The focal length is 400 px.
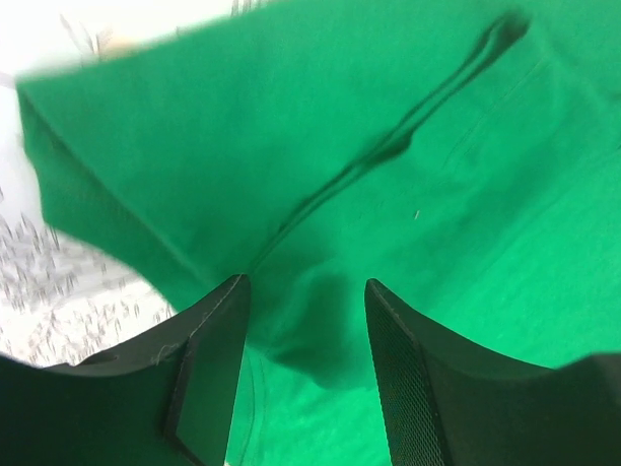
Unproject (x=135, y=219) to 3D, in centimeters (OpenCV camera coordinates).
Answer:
(-6.2, -0.5, 13.9)

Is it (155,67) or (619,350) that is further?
(619,350)

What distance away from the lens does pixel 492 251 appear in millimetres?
173

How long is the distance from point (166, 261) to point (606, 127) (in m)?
0.195

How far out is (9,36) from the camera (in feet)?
0.372

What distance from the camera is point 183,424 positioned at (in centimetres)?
7.4

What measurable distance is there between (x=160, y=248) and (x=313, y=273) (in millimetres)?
60

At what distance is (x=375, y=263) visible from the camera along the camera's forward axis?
174 millimetres

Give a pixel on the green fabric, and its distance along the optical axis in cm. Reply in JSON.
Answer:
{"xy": [397, 113], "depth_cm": 15.0}

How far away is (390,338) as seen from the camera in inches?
3.95

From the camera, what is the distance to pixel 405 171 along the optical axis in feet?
0.513

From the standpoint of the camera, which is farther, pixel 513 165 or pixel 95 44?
pixel 513 165

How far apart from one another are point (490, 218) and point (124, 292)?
0.158 metres

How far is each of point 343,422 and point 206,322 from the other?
0.175 m

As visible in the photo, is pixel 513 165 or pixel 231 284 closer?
pixel 231 284

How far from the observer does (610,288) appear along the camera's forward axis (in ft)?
0.849

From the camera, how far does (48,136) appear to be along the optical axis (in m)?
0.117

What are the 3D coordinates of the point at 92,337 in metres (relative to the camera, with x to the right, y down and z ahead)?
(-0.093, 0.045, 0.167)
